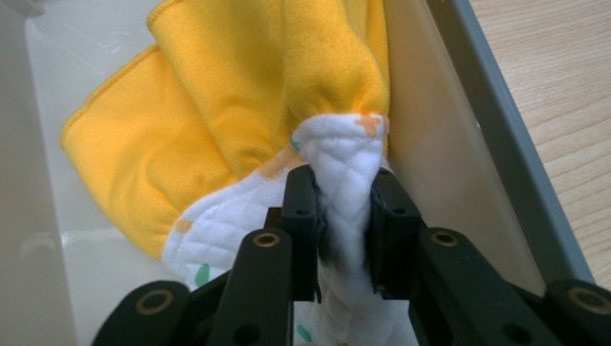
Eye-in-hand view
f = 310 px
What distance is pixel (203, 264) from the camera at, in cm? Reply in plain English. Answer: Measured from the camera, pixel (203, 264) is 12.2cm away.
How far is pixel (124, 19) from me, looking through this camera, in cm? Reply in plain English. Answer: From where the picture was taken, pixel (124, 19) is about 18.3cm away.
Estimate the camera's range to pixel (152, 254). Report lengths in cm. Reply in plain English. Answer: In camera coordinates, pixel (152, 254) has a depth of 13.5cm.
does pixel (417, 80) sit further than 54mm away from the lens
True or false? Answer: true
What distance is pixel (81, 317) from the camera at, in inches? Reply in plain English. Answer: The camera is separated from pixel (81, 317) by 6.2in.
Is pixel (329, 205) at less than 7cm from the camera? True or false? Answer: false
